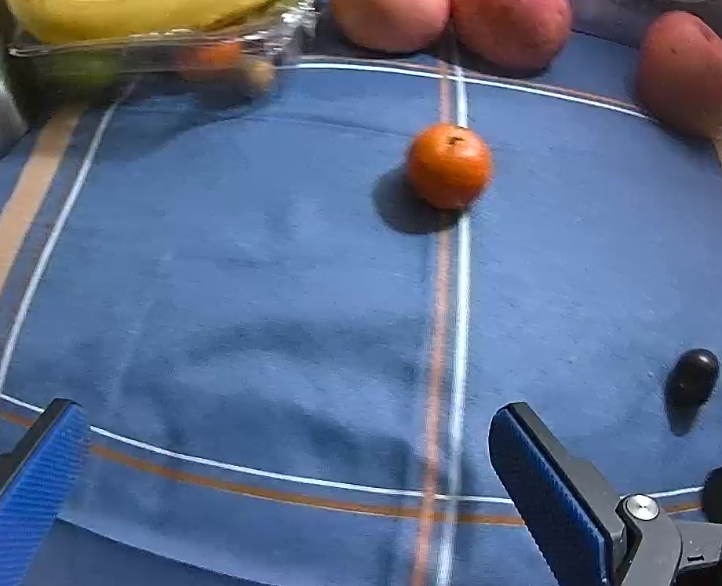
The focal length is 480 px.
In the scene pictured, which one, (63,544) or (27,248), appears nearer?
(63,544)

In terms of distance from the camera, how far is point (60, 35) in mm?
195

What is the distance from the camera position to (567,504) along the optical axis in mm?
81

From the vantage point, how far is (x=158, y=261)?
8.04 inches

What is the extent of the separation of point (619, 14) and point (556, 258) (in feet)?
0.752

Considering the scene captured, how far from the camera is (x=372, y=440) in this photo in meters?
0.178

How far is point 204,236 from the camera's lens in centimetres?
21.1

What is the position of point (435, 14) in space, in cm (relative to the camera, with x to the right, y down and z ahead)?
(4.9, -16.0, 24.6)

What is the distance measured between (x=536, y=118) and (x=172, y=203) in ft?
0.674

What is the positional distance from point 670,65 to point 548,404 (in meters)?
0.220

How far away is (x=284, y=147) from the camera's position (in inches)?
9.25

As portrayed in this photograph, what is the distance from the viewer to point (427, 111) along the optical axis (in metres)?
0.249

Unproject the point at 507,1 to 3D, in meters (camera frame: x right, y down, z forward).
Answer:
(0.091, -0.164, 0.232)

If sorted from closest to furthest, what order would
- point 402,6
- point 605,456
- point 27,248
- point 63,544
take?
point 63,544
point 605,456
point 27,248
point 402,6

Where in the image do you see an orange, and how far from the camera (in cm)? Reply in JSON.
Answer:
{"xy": [448, 165], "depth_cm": 20.3}

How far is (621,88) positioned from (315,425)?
0.949 feet

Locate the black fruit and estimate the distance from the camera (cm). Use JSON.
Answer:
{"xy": [692, 375], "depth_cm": 17.7}

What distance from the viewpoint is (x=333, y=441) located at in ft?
0.580

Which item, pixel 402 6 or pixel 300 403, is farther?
pixel 402 6
